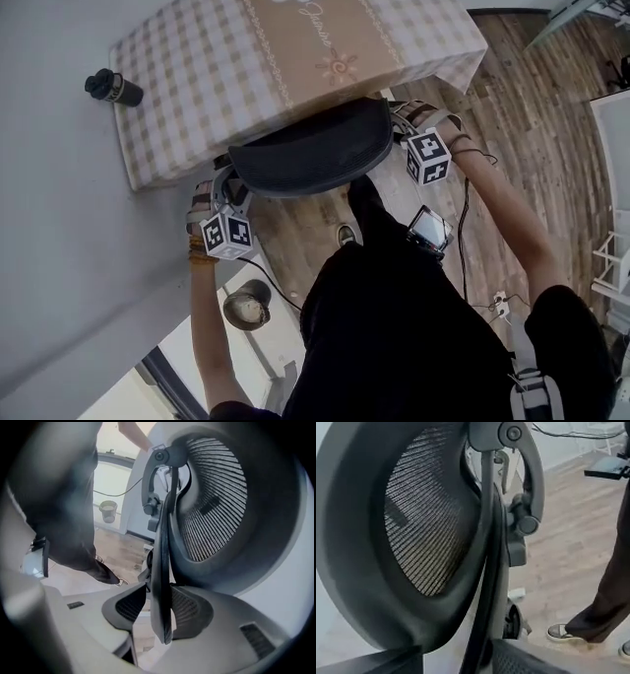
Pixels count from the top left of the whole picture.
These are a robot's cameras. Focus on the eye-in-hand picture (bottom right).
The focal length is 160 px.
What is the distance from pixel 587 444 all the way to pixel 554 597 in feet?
9.599

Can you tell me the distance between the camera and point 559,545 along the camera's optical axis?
142.4cm

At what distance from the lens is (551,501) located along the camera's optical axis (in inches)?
78.62

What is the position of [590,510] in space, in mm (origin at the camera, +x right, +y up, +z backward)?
(1226, 413, -1492)

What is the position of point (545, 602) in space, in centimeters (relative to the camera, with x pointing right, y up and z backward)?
(54.2, -39.8, -110.2)

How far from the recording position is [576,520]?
1511 mm

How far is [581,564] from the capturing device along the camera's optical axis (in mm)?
1148

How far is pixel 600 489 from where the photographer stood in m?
1.585

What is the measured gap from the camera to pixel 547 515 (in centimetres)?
184.1

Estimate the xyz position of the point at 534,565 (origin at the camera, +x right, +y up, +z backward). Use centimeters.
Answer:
(56.8, -15.5, -142.8)

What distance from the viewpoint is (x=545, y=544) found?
1540 millimetres

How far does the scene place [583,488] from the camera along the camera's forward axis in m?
1.799

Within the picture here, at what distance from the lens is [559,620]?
951mm

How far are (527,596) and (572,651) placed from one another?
541 mm
